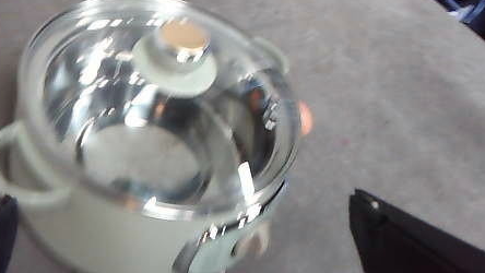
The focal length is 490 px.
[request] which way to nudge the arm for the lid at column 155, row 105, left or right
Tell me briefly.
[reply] Hmm, left.
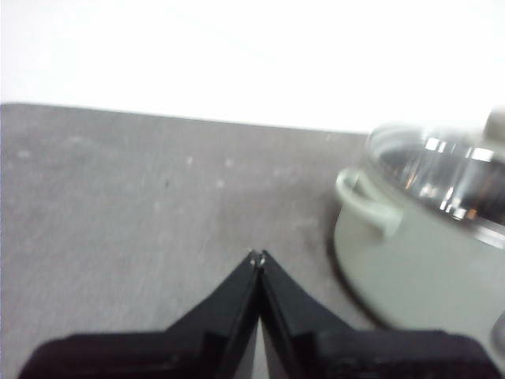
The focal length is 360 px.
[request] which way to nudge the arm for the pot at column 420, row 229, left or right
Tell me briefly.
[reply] Hmm, right.
